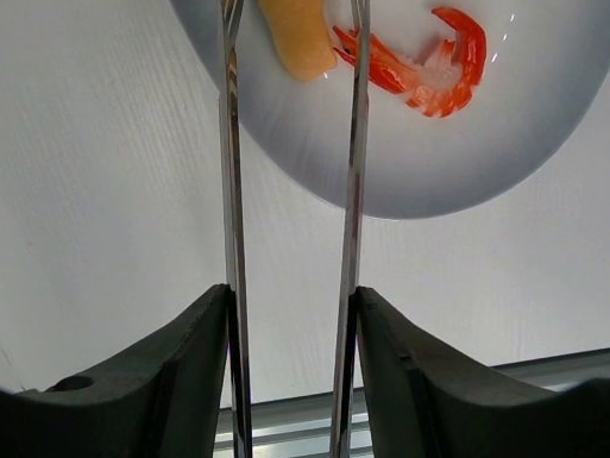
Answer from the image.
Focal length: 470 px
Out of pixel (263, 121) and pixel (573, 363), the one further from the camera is pixel (573, 363).
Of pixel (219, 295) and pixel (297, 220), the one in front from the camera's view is pixel (219, 295).
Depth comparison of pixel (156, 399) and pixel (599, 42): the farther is pixel (599, 42).
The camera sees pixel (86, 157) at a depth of 0.241 m.
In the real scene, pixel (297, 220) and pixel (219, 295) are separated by 0.138 m, point to point.
